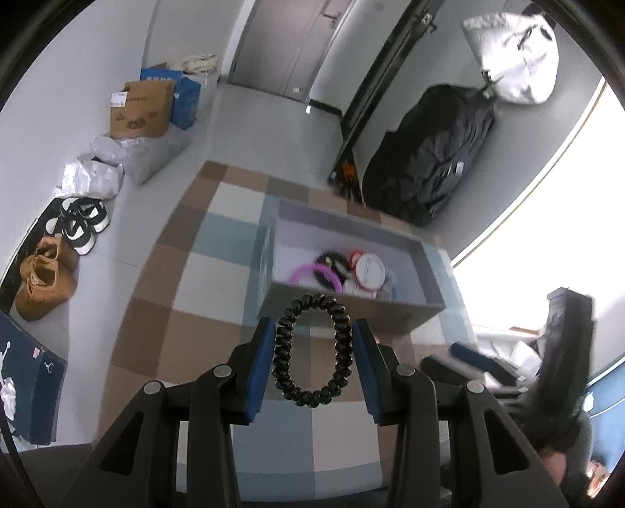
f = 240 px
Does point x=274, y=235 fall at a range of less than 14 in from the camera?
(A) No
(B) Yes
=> (B)
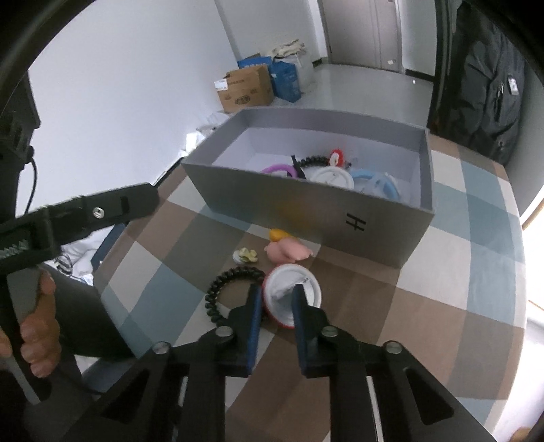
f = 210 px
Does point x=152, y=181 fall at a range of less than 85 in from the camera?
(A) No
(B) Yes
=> (B)
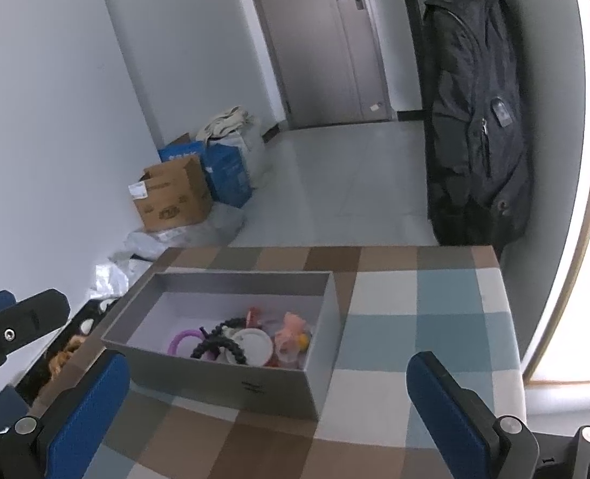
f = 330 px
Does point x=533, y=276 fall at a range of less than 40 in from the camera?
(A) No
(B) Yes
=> (B)
